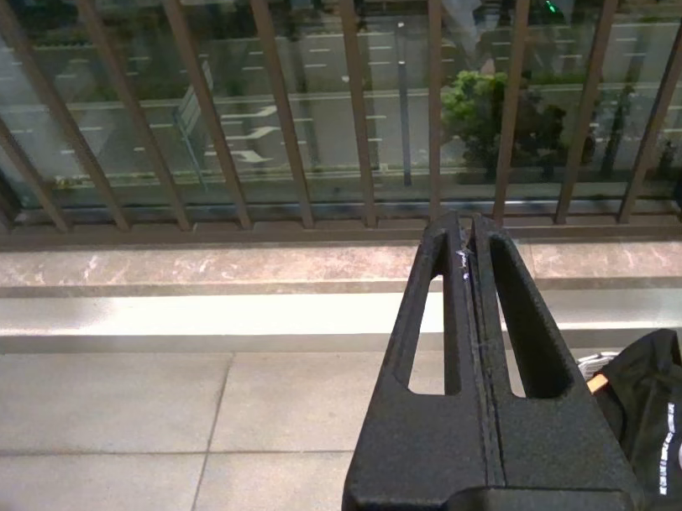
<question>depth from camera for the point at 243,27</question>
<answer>0.840 meters.</answer>
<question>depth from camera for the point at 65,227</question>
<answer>1.177 meters.</answer>
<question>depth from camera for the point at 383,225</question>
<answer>1.096 meters.</answer>
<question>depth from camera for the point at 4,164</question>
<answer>1.143 meters.</answer>
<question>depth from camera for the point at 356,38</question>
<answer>0.823 meters.</answer>
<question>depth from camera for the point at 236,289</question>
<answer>1.121 meters.</answer>
